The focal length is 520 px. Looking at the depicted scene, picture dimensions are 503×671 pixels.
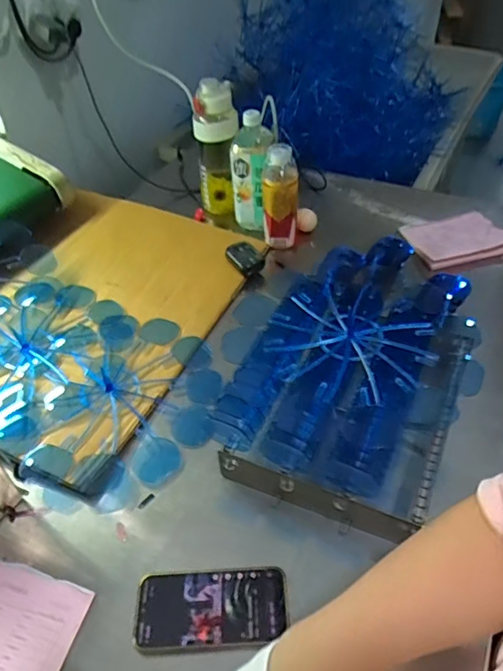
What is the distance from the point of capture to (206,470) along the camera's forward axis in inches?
26.69

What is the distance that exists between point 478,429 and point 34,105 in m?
1.073

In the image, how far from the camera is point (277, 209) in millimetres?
947

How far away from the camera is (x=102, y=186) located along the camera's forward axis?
4.481ft

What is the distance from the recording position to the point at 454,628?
339 millimetres

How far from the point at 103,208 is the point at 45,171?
0.409 ft

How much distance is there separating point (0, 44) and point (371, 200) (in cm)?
85.5

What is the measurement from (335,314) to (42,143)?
2.814 ft

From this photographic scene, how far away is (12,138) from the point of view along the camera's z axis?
1.085 metres

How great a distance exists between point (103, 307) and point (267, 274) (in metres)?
0.330

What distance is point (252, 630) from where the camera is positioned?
20.63 inches

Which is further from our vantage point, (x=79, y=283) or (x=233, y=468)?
(x=79, y=283)

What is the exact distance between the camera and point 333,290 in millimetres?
731

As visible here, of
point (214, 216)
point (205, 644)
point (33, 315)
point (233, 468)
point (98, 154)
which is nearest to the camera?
point (205, 644)

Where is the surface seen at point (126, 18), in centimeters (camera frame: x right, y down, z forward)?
(-38.9, -98.8, 161.6)

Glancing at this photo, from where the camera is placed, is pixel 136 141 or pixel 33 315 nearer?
pixel 33 315

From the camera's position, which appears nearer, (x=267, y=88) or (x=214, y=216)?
(x=214, y=216)

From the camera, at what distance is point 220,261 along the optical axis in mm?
952

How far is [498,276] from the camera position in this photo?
954 mm

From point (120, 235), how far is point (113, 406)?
0.392 metres

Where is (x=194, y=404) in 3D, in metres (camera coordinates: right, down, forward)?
(-0.083, 0.100, 0.748)

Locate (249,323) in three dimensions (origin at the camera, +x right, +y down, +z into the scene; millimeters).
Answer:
(-3, -17, 707)

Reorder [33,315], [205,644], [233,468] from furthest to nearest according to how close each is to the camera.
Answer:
1. [33,315]
2. [233,468]
3. [205,644]
